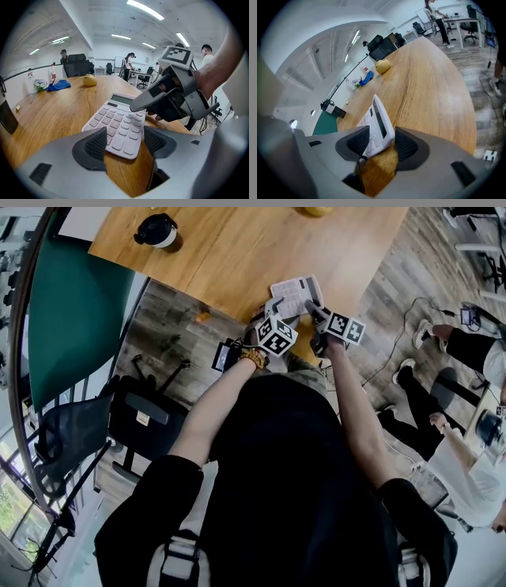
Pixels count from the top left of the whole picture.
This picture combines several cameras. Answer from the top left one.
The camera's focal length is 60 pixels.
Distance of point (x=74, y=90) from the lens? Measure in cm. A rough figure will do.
Approx. 28 centimetres
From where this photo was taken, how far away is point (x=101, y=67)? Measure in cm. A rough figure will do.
Approx. 415 centimetres
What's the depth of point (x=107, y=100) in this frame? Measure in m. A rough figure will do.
Approx. 0.17 metres
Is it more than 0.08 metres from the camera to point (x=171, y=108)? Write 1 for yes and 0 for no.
1
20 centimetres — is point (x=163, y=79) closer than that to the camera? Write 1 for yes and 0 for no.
1
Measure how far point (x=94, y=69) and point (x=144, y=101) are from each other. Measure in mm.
Approx. 5050 millimetres
